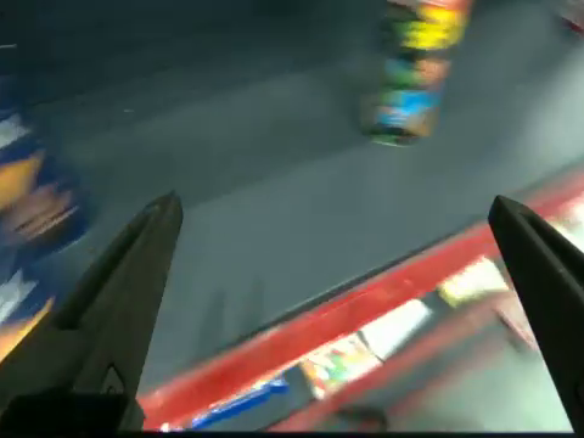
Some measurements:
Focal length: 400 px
Say the depth of the spot at (532, 113). Tell me briefly.
The camera is 45.4 cm from the spot at (532, 113).
How far is the spot at (246, 172) from where the picture was taken? Tell me briefly.
The spot at (246, 172) sits about 41.0 cm away.
Where along the depth axis is the spot at (473, 78), counting from the camera? Tell me briefly.
Its depth is about 49.6 cm.
What distance separates the spot at (364, 381) from the camera? Tell me briefly.
Its depth is about 69.4 cm.
what is distance of the spot at (83, 27) to the camera
Tell me briefly.
Depth: 36.8 cm.
how far is it the spot at (31, 117) to the spot at (205, 48)
Tell me briefly.
About 18.6 cm, straight-line.
